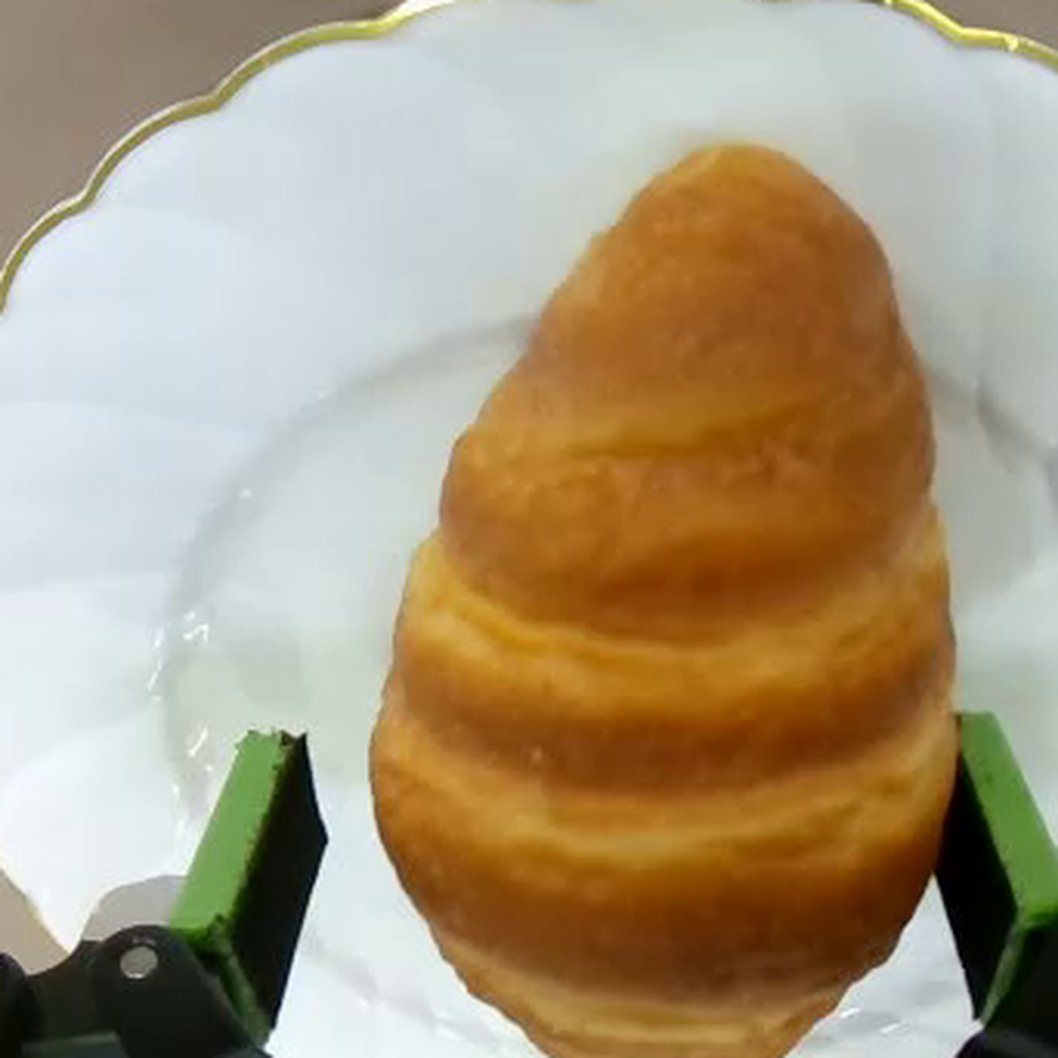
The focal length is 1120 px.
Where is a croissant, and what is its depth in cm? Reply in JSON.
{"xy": [669, 626], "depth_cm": 10.3}
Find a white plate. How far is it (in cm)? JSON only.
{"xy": [134, 456], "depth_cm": 13.2}
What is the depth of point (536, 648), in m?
0.108
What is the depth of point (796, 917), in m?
0.106
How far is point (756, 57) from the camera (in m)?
0.105
